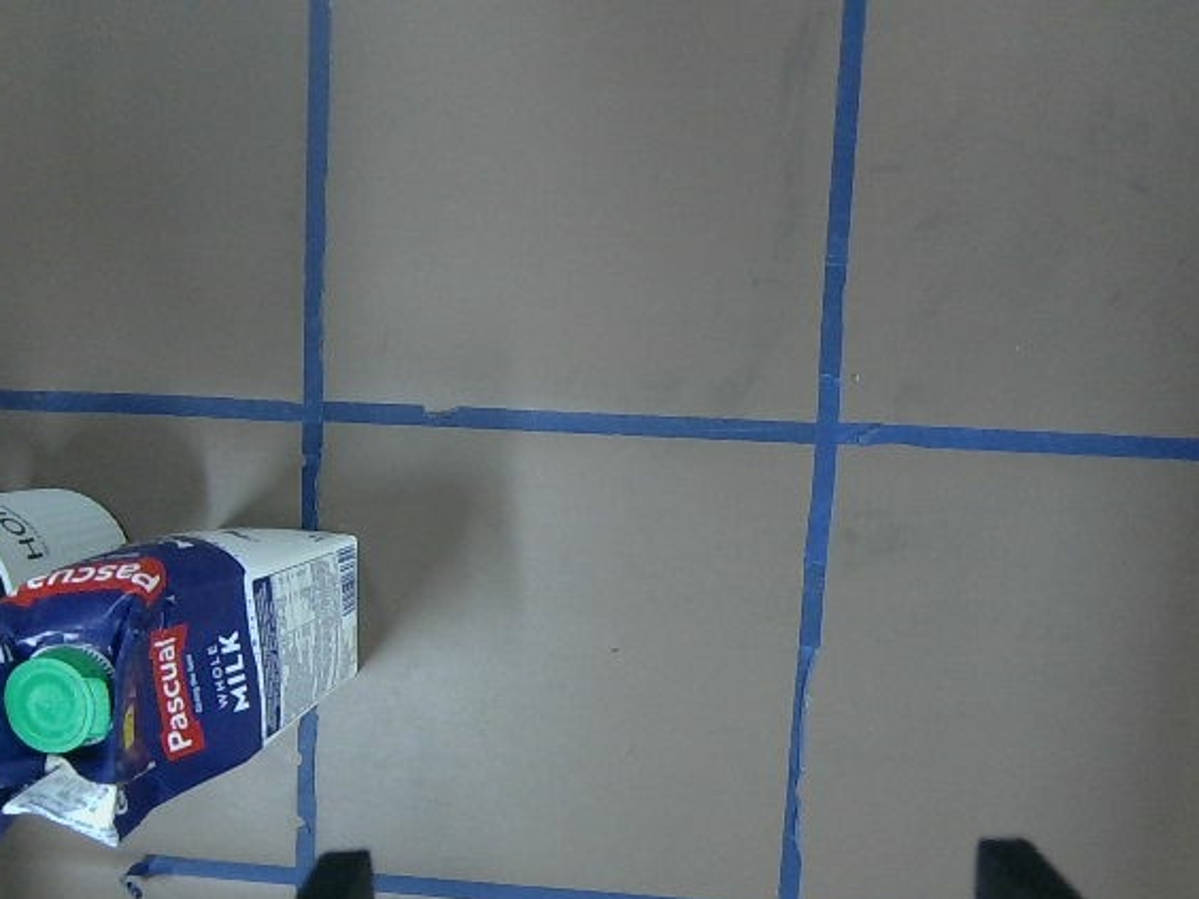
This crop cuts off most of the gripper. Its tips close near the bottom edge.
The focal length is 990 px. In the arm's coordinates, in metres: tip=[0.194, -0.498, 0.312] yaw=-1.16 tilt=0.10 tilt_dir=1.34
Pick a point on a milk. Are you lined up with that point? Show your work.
Milk: at (166, 659)
Spot straight below the gripper: (675, 595)
Error right in the picture ≈ -0.169 m
Error up in the picture ≈ 0.002 m
Picture right, in the arm's axes = (cos(yaw), sin(yaw)) = (cos(-1.16), sin(-1.16)) = (0.399, -0.917)
Picture up, in the arm's axes = (-sin(yaw), cos(yaw)) = (0.917, 0.399)
Move = error right × picture right + error up × picture up = -0.169 × (0.399, -0.917) + 0.002 × (0.917, 0.399) = (-0.066, 0.156) m
Goal = tip + move = (0.194, -0.498) + (-0.066, 0.156) = (0.128, -0.342) m
Distance to move = √((-0.066)² + 0.156²) = 0.169 m
Lined up (within 0.02 m)? 0.169 ≥ 0.02, so no
